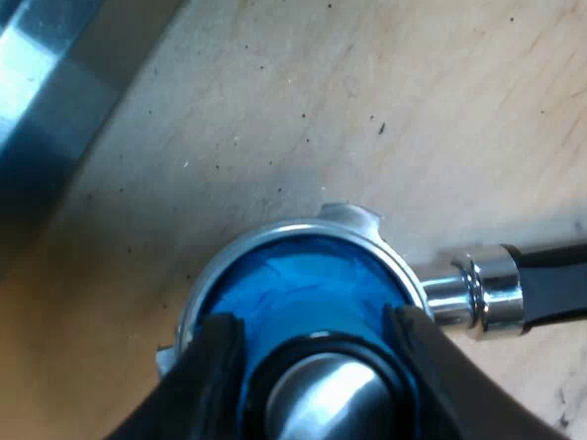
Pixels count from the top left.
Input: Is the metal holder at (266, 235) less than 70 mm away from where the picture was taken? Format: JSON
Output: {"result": false}
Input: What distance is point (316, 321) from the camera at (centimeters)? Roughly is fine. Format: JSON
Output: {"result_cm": 10}
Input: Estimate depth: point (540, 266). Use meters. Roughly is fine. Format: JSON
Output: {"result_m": 0.15}
